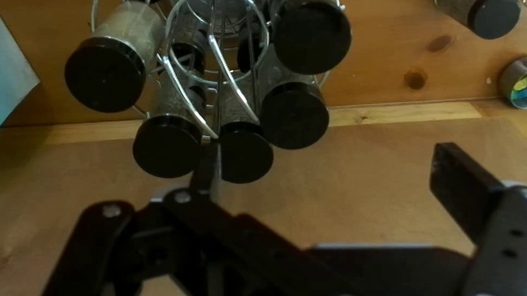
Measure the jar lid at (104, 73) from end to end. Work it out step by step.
Physical size ≈ 4.4 cm
Opposite edges: (88, 107), (121, 42)
Size in pixels = sqrt((121 - 88)^2 + (107 - 42)^2) = 73 px
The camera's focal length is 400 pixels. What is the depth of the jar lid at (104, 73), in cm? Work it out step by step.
Distance from the camera = focal length * physical size / size in pixels = 400 * 4.4 / 73 = 24.1 cm
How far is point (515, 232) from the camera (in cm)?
9.2
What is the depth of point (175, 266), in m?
0.12
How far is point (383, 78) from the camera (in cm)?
48.9
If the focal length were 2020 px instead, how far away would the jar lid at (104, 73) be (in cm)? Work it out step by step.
Distance from the camera = focal length * physical size / size in pixels = 2020 * 4.4 / 73 = 121.8 cm
